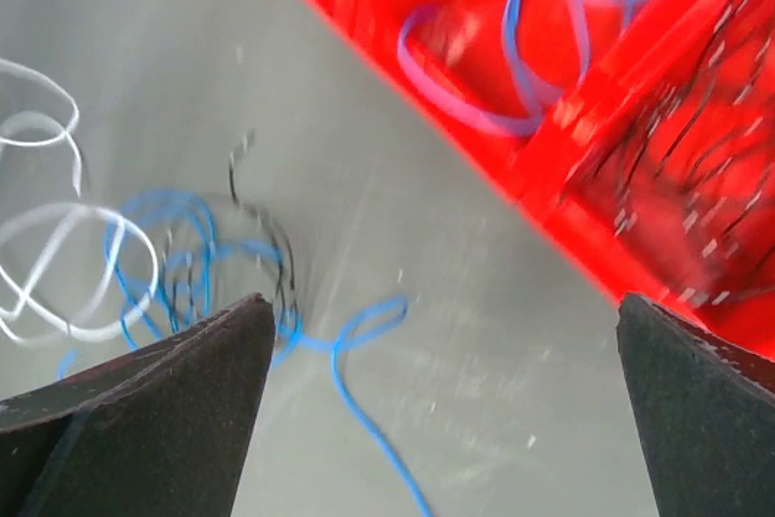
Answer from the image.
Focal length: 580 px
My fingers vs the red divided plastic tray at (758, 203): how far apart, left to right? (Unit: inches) 5.9 inches to the right
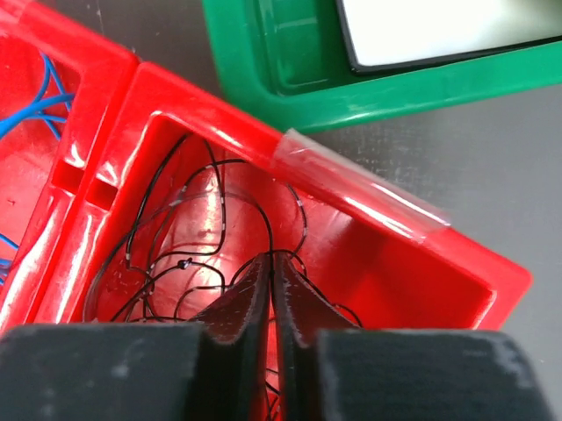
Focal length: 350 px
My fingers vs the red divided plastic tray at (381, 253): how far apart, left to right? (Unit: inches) 2.0 inches to the right
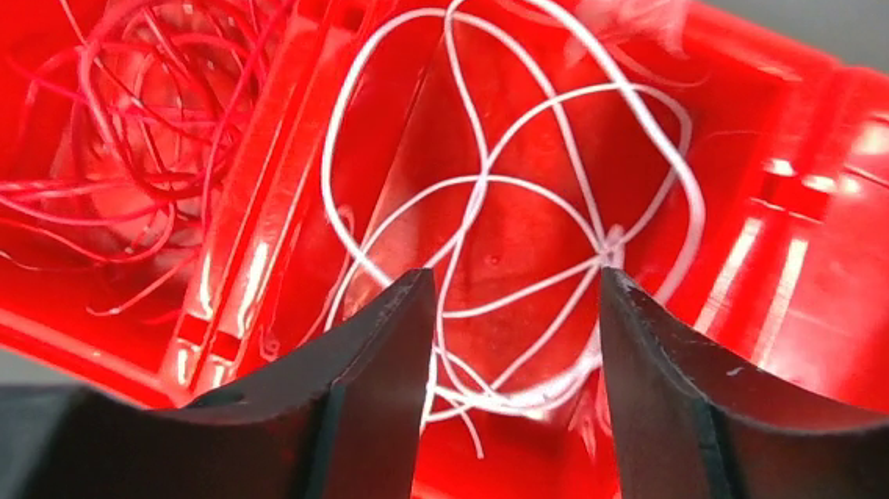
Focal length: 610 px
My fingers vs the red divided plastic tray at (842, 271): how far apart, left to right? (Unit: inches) 4.8 inches to the right
